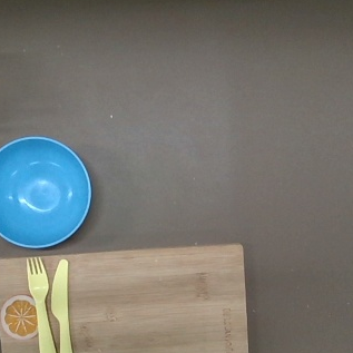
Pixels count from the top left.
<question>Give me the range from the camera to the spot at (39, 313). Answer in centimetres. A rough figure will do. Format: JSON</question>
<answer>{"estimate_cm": 53}</answer>
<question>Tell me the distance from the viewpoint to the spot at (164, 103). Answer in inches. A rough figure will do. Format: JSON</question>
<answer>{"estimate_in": 23}</answer>
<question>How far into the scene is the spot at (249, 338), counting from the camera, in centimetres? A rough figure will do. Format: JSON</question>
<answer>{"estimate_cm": 58}</answer>
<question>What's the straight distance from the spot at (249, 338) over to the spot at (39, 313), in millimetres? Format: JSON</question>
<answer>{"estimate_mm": 284}</answer>
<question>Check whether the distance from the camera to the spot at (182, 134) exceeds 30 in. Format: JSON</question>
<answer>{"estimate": false}</answer>
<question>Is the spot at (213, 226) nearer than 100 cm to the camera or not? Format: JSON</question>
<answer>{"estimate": true}</answer>
